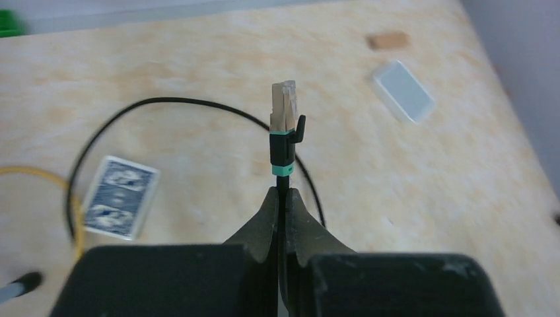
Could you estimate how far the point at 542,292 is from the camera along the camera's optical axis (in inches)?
19.36

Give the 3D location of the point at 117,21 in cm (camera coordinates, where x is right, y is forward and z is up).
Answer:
(-24.1, 40.8, 19.8)

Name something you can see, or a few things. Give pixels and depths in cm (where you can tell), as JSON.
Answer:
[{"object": "black cable", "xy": [199, 102]}, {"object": "dark patterned playing card", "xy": [119, 195], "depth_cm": 33.8}]

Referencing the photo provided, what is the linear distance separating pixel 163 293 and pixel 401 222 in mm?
472

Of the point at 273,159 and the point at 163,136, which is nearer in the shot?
the point at 273,159

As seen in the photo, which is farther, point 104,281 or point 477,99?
point 477,99

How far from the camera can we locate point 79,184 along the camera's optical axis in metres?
0.345

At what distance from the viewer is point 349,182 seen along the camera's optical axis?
443 millimetres

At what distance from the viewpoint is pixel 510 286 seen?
478 mm

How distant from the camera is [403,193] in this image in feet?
1.524

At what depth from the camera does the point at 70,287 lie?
3.3cm

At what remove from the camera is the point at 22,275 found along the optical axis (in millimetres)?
310

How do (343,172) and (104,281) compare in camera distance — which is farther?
(343,172)

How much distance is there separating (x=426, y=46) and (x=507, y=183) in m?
0.304

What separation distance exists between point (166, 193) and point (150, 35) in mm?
235

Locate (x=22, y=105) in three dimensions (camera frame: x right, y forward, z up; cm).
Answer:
(-32.5, 34.9, 6.5)

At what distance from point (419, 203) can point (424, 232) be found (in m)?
0.047

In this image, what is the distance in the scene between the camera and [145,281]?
3.2cm
